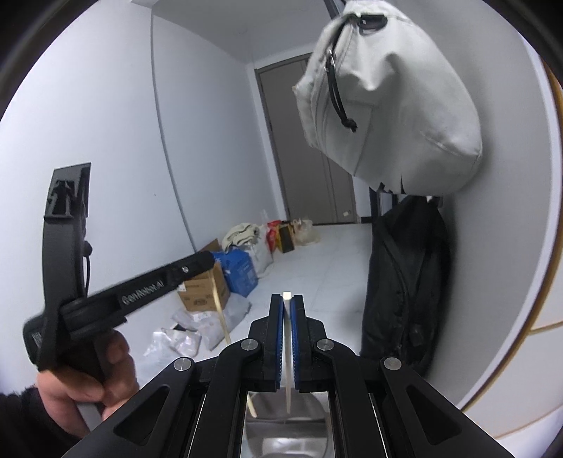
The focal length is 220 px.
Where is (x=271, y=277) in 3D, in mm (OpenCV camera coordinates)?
(-124, 248, 1637)

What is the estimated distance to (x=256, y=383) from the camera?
0.216 feet

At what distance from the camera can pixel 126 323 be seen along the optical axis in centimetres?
83.5

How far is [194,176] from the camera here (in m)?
1.359

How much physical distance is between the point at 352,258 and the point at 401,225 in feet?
4.495

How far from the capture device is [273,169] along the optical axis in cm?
237.8

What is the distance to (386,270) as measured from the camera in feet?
1.023

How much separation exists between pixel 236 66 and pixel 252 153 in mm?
1082

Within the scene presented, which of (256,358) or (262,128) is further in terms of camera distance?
(262,128)

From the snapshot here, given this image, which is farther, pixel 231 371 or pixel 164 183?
pixel 164 183

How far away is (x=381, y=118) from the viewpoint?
0.580 feet

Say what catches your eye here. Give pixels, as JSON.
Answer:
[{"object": "metal basin", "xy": [282, 437]}]

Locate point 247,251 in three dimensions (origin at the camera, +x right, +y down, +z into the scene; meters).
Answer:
(-0.282, 0.043, 1.499)

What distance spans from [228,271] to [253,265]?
0.281m

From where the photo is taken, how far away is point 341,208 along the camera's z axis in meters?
2.350

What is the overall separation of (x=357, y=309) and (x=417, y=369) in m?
0.810

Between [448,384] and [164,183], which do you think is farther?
[164,183]

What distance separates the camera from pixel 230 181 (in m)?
1.746
